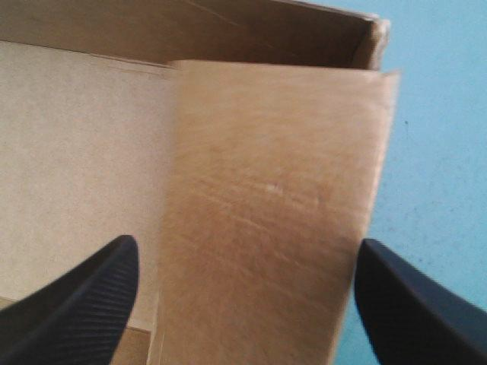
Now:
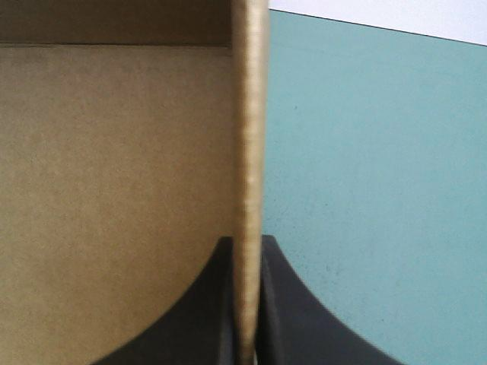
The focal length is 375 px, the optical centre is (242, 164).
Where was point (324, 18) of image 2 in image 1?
out of view
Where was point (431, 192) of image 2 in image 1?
out of view
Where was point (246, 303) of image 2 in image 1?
moved
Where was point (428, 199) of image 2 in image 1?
out of view
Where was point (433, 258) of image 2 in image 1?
out of view
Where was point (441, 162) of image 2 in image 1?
out of view
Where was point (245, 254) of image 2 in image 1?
moved
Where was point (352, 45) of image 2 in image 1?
out of view
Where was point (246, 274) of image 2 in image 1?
moved
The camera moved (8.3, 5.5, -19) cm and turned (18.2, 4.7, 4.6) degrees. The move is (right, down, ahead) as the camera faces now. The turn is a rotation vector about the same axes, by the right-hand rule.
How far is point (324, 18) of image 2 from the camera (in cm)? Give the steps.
Match in image 1: out of view, so can't triangulate
Depth by eye ≈ 50.7 cm
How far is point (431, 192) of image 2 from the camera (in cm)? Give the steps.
Match in image 1: out of view, so can't triangulate
Depth by eye ≈ 41.9 cm
